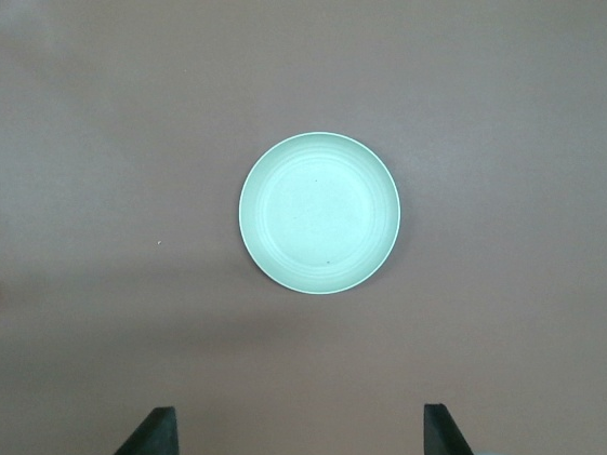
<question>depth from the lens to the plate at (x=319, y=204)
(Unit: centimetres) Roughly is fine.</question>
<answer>60 centimetres.</answer>
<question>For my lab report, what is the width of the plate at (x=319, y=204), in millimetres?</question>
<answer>224 millimetres.</answer>
